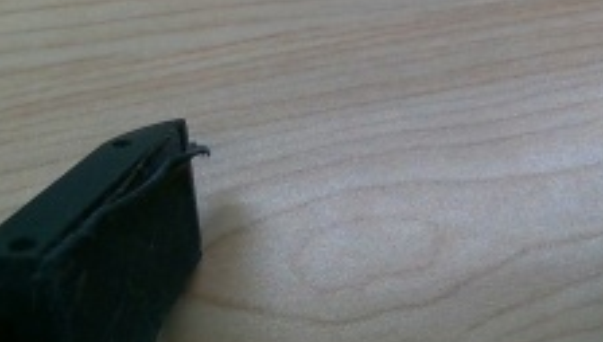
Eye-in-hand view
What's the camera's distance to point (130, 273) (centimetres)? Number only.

7.7

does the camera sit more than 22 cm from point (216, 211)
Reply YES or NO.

NO

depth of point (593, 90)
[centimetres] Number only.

10.5

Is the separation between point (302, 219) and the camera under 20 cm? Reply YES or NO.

YES

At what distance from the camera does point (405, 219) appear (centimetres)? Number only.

10.2

